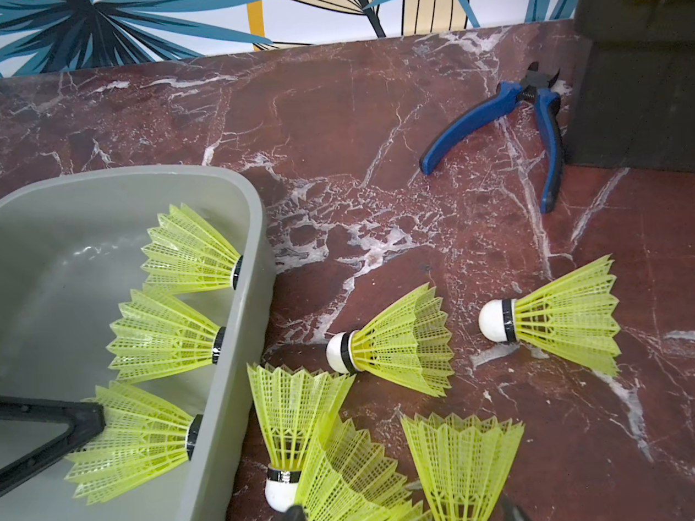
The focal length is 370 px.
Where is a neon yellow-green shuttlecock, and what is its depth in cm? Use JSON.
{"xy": [195, 263], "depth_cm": 26.6}
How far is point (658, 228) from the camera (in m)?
0.266
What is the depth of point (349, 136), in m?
0.358
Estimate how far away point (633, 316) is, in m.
0.243
